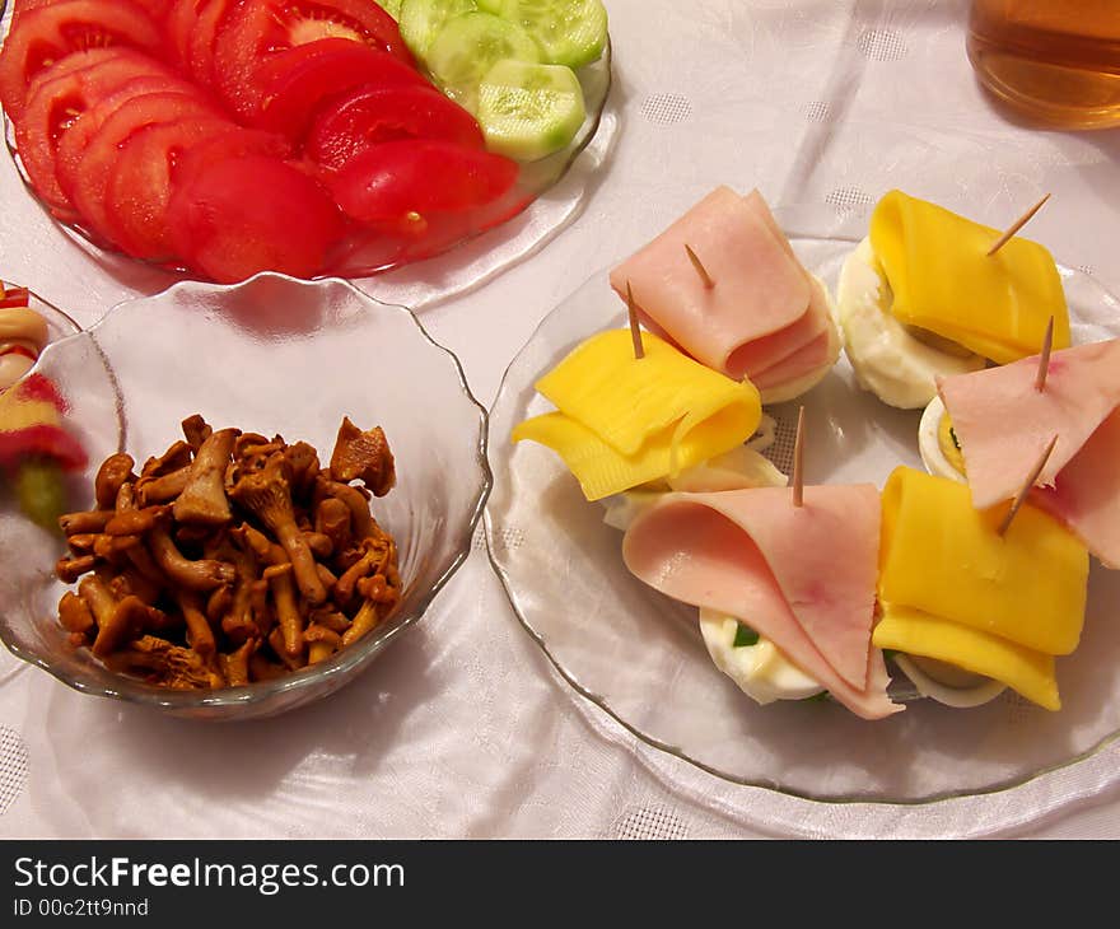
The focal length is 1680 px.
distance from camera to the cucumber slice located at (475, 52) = 628mm
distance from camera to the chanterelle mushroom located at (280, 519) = 484mm
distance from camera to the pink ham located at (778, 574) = 481mm
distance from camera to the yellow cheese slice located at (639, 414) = 505mm
